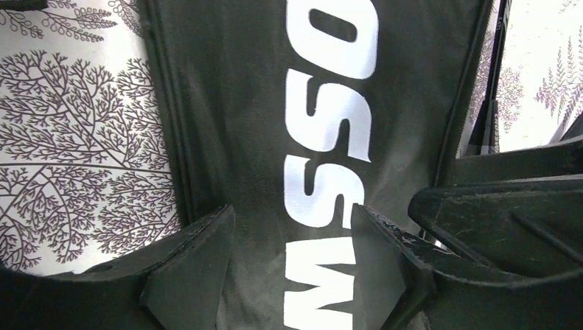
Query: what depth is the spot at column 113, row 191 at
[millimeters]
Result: 129 mm from the camera.
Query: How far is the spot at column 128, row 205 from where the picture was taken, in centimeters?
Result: It's 13.2 cm away.
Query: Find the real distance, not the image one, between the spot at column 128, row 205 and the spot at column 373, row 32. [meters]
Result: Somewhere around 0.149 m.
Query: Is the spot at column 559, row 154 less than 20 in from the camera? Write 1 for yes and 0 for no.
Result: 1
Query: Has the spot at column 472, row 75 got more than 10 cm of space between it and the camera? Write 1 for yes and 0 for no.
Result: 1
